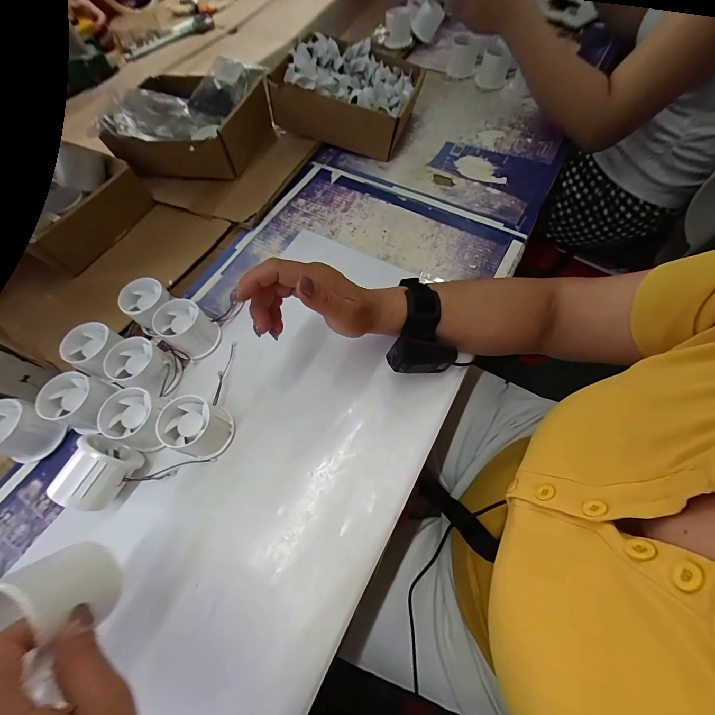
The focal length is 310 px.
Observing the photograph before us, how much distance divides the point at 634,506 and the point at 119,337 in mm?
488

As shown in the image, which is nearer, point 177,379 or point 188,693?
point 188,693

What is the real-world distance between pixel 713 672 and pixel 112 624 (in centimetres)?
36.8

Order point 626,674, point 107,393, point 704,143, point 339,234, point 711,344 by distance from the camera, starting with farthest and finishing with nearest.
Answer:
point 704,143
point 339,234
point 107,393
point 711,344
point 626,674

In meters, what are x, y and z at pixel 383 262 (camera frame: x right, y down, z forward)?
(0.035, -0.132, 0.429)

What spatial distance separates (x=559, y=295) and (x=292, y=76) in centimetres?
47.0

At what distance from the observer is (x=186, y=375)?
36.8 centimetres

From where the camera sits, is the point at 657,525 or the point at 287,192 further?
the point at 287,192

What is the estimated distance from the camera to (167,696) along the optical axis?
23.1cm

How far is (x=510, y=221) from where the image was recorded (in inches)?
17.90

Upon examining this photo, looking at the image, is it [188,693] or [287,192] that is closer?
[188,693]

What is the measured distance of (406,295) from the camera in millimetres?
311

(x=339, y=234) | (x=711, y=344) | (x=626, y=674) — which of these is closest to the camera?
(x=626, y=674)

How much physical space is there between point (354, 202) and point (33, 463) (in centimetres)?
51.0

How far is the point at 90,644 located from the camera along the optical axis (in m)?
0.174

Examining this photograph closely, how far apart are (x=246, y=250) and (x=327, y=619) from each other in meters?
0.443

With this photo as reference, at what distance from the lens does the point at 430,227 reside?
45.3 cm

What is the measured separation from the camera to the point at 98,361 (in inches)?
13.40

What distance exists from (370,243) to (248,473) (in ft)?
1.110

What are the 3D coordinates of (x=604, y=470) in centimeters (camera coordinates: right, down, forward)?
(16.0, 7.3, 20.1)

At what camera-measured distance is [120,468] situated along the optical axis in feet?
0.938

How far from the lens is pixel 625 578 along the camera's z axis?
0.527 feet

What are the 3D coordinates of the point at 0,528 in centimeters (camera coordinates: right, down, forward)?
(-35.2, 16.8, 30.5)
